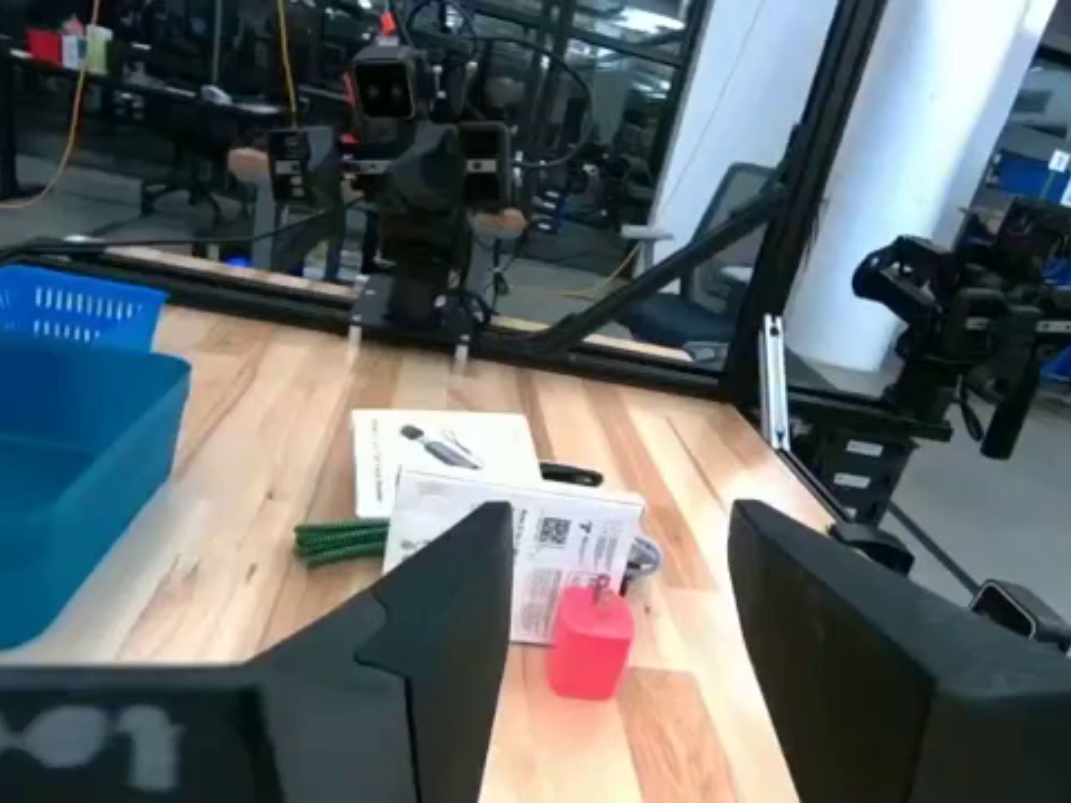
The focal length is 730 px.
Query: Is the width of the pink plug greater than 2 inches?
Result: no
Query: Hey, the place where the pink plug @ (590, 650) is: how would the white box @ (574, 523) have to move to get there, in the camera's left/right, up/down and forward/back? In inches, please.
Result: right: 0.3 inches / down: 2.2 inches / back: 0.4 inches
